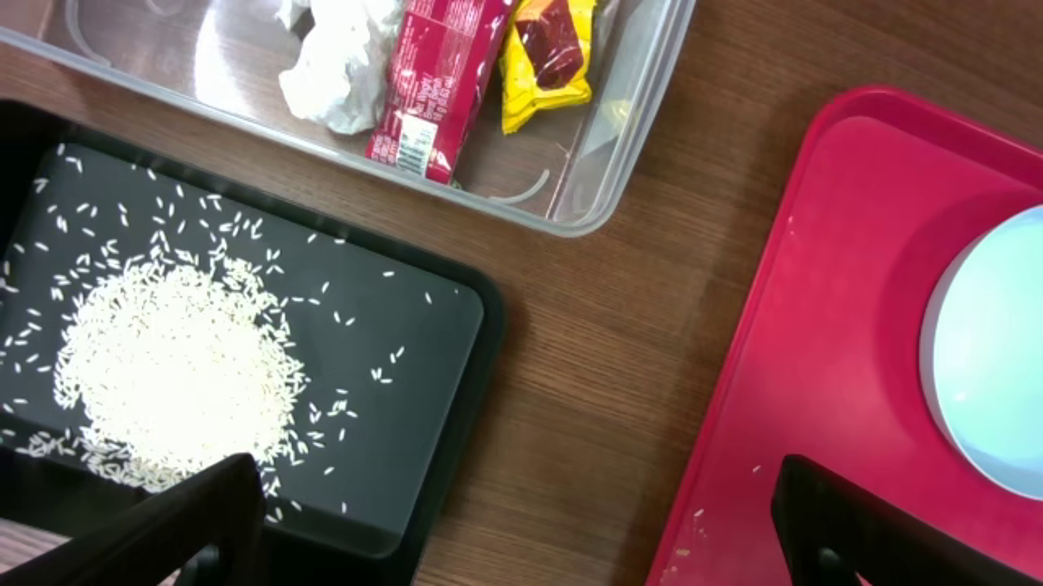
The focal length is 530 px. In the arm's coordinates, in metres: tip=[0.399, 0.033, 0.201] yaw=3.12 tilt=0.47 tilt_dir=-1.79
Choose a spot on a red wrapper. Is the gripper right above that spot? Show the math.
Red wrapper: at (444, 59)
Going straight down, the gripper lands at: (484, 354)
Error right in the picture: about -0.023 m
Error up in the picture: about 0.146 m
Picture right, in the arm's axes = (cos(yaw), sin(yaw)) = (cos(3.12), sin(3.12)) = (-1.000, 0.022)
Picture up, in the arm's axes = (-sin(yaw), cos(yaw)) = (-0.022, -1.000)
Move = error right * picture right + error up * picture up = -0.023 * (-1.000, 0.022) + 0.146 * (-0.022, -1.000) = (0.020, -0.147) m
Target = tip + move = (0.399, 0.033) + (0.020, -0.147) = (0.419, -0.114) m
Distance to move = sqrt(0.020^2 + (-0.147)^2) = 0.148 m
Lined up (within 0.02 m)? 0.148 >= 0.02, so no
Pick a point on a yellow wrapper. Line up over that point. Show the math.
Yellow wrapper: at (545, 88)
Going straight down, the gripper lands at: (484, 354)
Error right in the picture: about 0.028 m
Error up in the picture: about 0.141 m
Picture right, in the arm's axes = (cos(yaw), sin(yaw)) = (cos(3.12), sin(3.12)) = (-1.000, 0.022)
Picture up, in the arm's axes = (-sin(yaw), cos(yaw)) = (-0.022, -1.000)
Move = error right * picture right + error up * picture up = 0.028 * (-1.000, 0.022) + 0.141 * (-0.022, -1.000) = (-0.031, -0.140) m
Target = tip + move = (0.399, 0.033) + (-0.031, -0.140) = (0.368, -0.107) m
Distance to move = sqrt((-0.031)^2 + (-0.140)^2) = 0.143 m
Lined up before moving (within 0.02 m)? 0.143 >= 0.02, so no
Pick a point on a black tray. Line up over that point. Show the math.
Black tray: at (331, 547)
Going straight down, the gripper lands at: (484, 354)
Error right in the picture: about -0.085 m
Error up in the picture: about -0.110 m
Picture right, in the arm's axes = (cos(yaw), sin(yaw)) = (cos(3.12), sin(3.12)) = (-1.000, 0.022)
Picture up, in the arm's axes = (-sin(yaw), cos(yaw)) = (-0.022, -1.000)
Move = error right * picture right + error up * picture up = -0.085 * (-1.000, 0.022) + (-0.110) * (-0.022, -1.000) = (0.087, 0.108) m
Target = tip + move = (0.399, 0.033) + (0.087, 0.108) = (0.486, 0.141) m
Distance to move = sqrt(0.087^2 + 0.108^2) = 0.139 m
Lined up before moving (within 0.02 m)? 0.139 >= 0.02, so no
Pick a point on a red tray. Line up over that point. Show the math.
Red tray: at (910, 178)
Going straight down, the gripper lands at: (484, 354)
Error right in the picture: about 0.264 m
Error up in the picture: about 0.110 m
Picture right, in the arm's axes = (cos(yaw), sin(yaw)) = (cos(3.12), sin(3.12)) = (-1.000, 0.022)
Picture up, in the arm's axes = (-sin(yaw), cos(yaw)) = (-0.022, -1.000)
Move = error right * picture right + error up * picture up = 0.264 * (-1.000, 0.022) + 0.110 * (-0.022, -1.000) = (-0.266, -0.104) m
Target = tip + move = (0.399, 0.033) + (-0.266, -0.104) = (0.133, -0.071) m
Distance to move = sqrt((-0.266)^2 + (-0.104)^2) = 0.286 m
Lined up before moving (within 0.02 m)? 0.286 >= 0.02, so no
